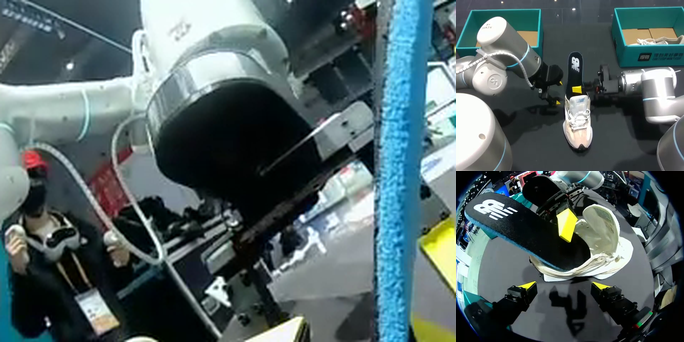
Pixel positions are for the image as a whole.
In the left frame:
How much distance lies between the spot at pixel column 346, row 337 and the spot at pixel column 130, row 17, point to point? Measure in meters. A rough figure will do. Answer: About 6.85 meters.
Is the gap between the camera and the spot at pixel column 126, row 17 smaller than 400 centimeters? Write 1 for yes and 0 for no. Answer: 0
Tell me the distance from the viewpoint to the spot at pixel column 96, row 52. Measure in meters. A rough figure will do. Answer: About 6.41 meters.
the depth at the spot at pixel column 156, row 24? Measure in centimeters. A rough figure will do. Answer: It's roughly 27 centimeters from the lens.
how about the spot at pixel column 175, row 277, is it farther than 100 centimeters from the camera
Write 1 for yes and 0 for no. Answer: 1
